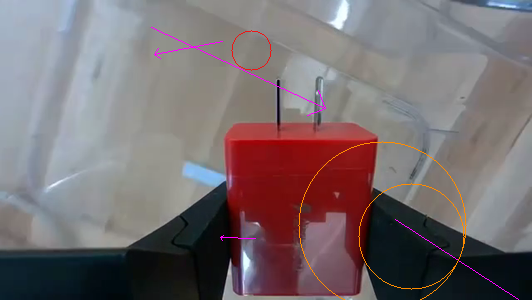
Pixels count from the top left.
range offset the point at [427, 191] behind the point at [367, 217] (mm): 87
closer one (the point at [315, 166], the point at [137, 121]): point at [315, 166]
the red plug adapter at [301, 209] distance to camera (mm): 83
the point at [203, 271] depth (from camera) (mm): 70
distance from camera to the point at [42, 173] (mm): 162
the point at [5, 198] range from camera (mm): 164
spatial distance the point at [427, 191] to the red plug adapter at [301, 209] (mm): 130
